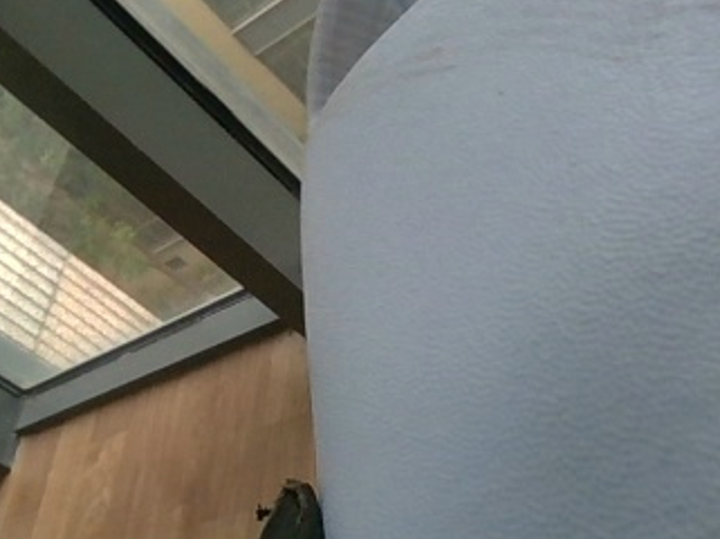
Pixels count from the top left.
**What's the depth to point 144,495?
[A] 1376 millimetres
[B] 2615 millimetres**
A

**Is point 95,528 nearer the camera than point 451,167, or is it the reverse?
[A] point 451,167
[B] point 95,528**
A

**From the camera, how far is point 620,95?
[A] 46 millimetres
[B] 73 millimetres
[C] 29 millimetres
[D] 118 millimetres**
B

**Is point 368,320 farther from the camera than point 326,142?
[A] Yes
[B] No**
B

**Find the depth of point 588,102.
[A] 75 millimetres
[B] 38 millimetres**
A

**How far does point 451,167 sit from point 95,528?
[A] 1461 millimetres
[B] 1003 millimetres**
A

